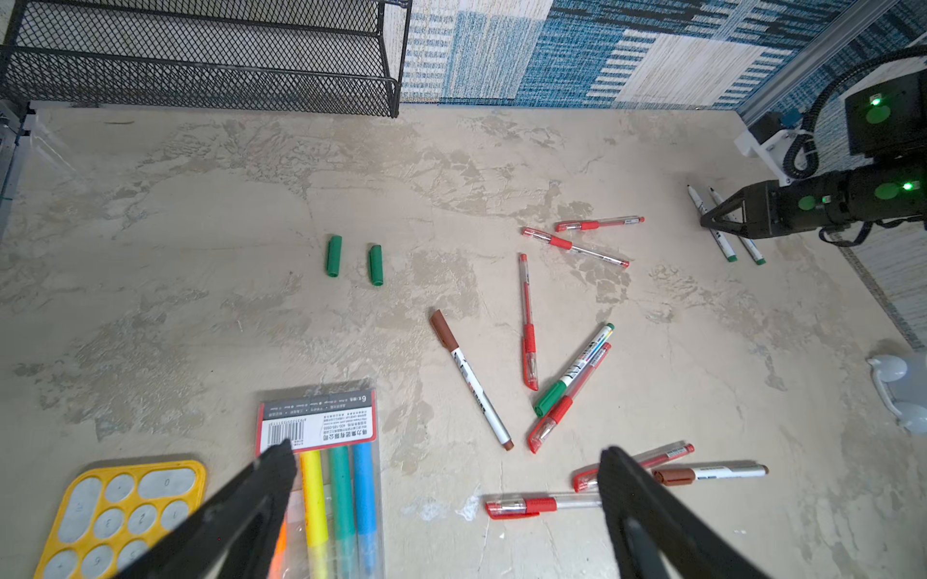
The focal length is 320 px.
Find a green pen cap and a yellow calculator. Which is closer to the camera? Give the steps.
Green pen cap: at (374, 260), depth ~ 34.7 cm
Yellow calculator: at (123, 505), depth ~ 22.6 cm
Depths: 22.6 < 34.7
Closer: yellow calculator
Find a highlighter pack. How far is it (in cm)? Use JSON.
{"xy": [330, 545], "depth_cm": 24.1}
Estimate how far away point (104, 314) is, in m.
0.279
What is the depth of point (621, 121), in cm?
56.8
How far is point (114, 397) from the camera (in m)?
0.257
